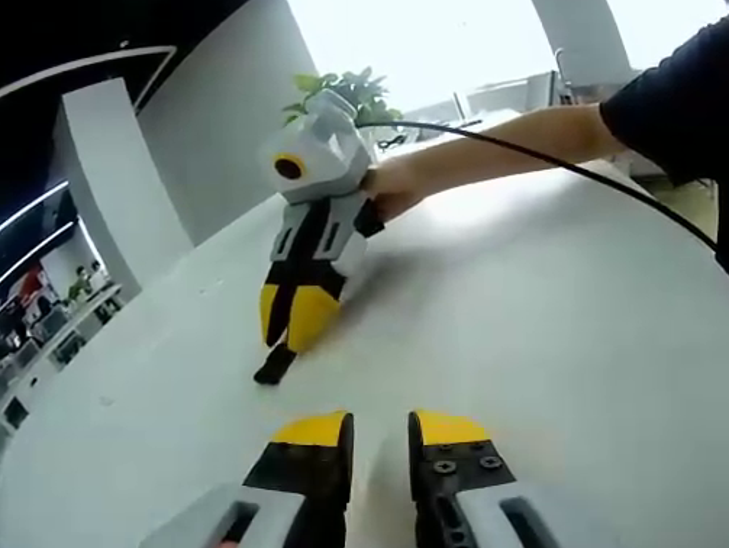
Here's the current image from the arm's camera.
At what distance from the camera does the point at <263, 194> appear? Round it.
2.7 metres

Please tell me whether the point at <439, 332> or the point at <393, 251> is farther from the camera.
the point at <393, 251>

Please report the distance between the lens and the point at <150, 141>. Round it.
2.5 metres

